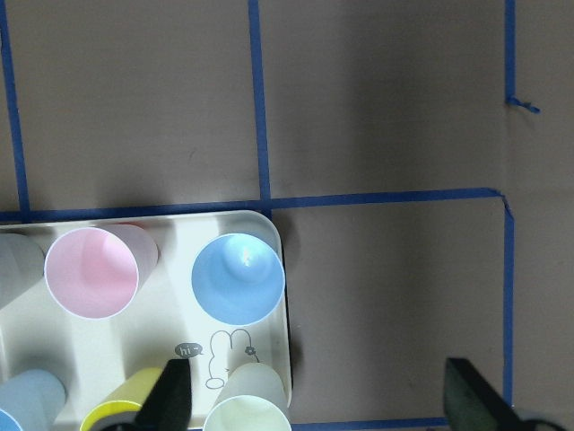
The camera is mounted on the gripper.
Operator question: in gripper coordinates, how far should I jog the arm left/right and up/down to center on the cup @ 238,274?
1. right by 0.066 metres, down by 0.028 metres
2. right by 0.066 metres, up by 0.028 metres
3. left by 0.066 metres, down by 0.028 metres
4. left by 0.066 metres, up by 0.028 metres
3

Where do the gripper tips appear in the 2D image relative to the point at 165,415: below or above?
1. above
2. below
1

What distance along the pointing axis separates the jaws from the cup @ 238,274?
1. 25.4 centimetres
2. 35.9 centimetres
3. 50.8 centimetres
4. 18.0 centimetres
1

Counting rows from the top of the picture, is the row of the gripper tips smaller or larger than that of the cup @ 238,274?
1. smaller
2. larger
2

